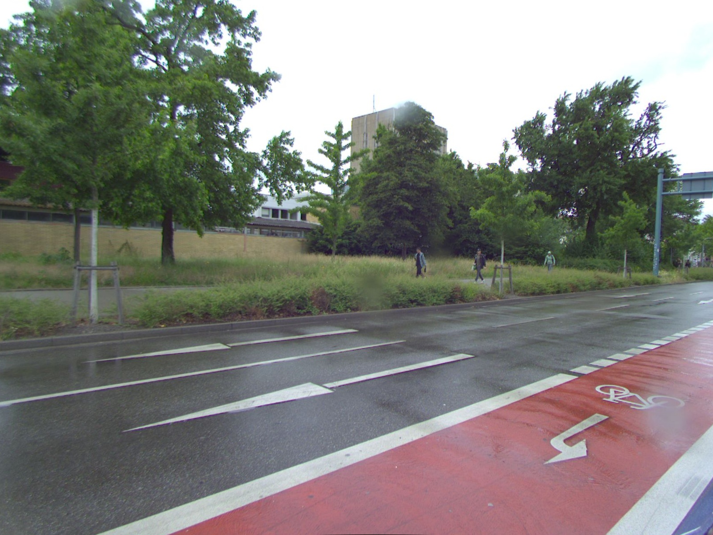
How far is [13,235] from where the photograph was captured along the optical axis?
23.1 metres

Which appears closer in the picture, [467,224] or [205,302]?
[205,302]

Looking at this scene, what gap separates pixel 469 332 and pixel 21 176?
15.1 meters

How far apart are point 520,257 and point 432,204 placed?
45.1ft

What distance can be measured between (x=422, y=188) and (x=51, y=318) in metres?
28.0

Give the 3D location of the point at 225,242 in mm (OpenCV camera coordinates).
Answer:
(-9154, -1673, 31400)

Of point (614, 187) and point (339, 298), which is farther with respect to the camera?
point (614, 187)

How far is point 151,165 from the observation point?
41.4ft

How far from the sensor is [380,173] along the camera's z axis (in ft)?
96.6

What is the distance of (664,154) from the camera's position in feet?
127

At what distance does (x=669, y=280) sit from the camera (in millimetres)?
29743

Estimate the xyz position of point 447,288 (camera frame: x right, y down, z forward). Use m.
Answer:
(2.95, 0.66, 14.17)

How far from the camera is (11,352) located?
6826 mm

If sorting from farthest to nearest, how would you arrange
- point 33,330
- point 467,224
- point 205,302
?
1. point 467,224
2. point 205,302
3. point 33,330

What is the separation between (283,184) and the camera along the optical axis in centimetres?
2288

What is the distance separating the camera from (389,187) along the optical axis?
28044 mm

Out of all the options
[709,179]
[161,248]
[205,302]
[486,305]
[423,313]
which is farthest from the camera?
[709,179]

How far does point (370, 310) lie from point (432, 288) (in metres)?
3.06

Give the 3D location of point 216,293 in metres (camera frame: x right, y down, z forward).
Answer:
(-3.08, 0.54, 9.90)

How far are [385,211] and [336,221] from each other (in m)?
5.21

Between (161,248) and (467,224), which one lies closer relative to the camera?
(161,248)

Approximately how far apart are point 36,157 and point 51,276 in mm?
7199

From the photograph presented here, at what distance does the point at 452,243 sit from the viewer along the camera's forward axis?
38915mm
